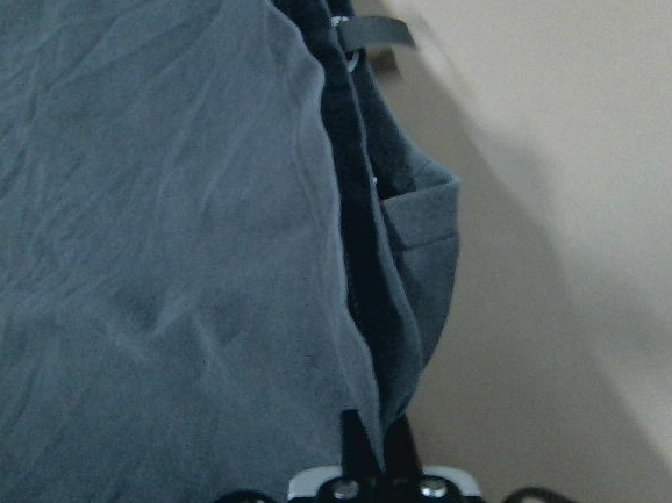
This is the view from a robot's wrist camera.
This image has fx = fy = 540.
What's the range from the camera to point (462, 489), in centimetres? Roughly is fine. 11
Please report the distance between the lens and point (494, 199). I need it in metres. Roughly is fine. 0.20
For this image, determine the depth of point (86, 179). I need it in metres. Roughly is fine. 0.28
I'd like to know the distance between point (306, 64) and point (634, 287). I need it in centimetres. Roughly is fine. 15
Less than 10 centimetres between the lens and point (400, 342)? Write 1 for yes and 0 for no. 0
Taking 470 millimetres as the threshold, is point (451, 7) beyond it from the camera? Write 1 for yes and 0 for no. 0
